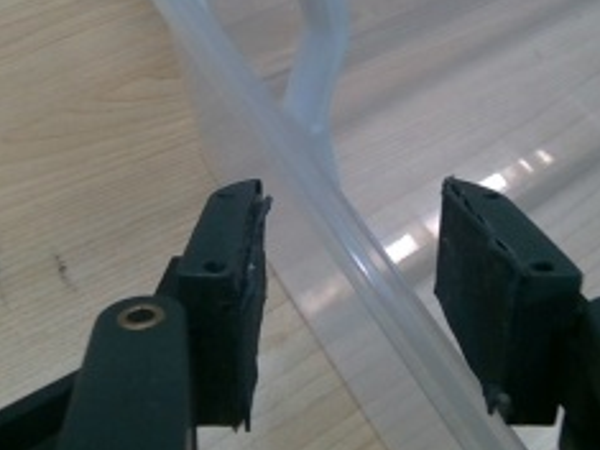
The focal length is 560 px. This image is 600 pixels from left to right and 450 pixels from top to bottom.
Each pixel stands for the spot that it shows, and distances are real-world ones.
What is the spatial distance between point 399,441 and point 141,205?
0.399 ft

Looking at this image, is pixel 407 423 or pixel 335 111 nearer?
pixel 407 423

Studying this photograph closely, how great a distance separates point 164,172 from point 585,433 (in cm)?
17.5

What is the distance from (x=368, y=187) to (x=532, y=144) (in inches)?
2.85

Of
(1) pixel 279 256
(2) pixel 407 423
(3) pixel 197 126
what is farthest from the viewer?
(3) pixel 197 126

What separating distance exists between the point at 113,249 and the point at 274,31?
12.1 centimetres

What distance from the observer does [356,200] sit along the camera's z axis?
0.213 metres

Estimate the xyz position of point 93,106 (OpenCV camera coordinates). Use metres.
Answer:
(-0.086, -0.049, 0.225)

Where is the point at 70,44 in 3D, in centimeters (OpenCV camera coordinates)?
(-10.1, -7.9, 23.8)

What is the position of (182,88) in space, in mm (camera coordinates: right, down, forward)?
(-50, -58, 231)

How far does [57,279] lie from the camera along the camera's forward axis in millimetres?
195

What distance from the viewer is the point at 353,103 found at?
9.16 inches

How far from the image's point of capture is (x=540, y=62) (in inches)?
9.71

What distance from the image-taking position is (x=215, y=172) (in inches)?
8.42

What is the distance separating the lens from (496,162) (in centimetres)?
22.3

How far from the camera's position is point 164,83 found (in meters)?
0.232

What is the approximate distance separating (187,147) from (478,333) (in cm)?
15.8

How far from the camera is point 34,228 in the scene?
7.96 inches

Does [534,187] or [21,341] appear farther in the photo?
[534,187]

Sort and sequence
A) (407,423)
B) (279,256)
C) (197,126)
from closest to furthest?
(407,423) < (279,256) < (197,126)

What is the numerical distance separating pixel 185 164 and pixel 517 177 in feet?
0.432

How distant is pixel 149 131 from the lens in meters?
0.222

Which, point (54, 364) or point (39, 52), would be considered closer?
point (54, 364)
